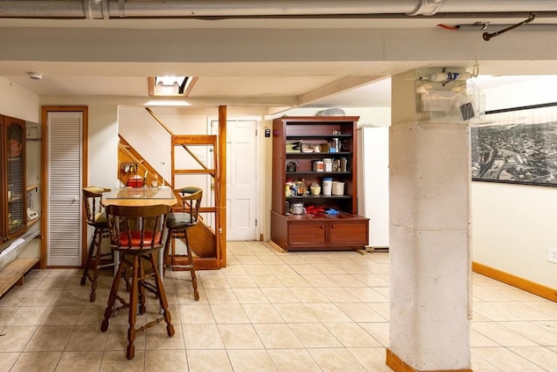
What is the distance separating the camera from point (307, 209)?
620cm

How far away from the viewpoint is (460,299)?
2.39m

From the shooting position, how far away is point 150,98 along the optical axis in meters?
4.85

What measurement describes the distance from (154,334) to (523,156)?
404cm

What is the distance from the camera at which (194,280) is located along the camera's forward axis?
12.8ft

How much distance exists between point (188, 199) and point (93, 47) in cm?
186

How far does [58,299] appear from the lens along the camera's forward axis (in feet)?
12.3

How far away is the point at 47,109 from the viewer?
470 cm

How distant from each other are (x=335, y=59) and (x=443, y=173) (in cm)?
94

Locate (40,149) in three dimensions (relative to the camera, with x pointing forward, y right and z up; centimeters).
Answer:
(472, -287, 43)

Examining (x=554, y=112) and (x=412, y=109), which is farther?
(x=554, y=112)

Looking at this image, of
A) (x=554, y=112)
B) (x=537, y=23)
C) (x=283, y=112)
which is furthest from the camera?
(x=283, y=112)

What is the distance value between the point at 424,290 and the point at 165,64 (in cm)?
202

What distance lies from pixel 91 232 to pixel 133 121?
6.86 feet

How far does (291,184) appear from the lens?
20.0ft

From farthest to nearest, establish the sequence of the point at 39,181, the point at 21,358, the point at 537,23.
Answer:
the point at 39,181, the point at 21,358, the point at 537,23

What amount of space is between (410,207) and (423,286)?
1.56ft

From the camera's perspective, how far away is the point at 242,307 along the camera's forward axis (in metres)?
3.61

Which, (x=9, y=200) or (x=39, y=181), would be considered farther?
(x=39, y=181)

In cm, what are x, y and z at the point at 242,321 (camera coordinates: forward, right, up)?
(329, -30, -114)

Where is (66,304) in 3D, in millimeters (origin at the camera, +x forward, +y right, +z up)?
(3605, -1959, -1095)

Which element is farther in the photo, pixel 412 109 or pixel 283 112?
pixel 283 112

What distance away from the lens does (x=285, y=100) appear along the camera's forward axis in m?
5.05
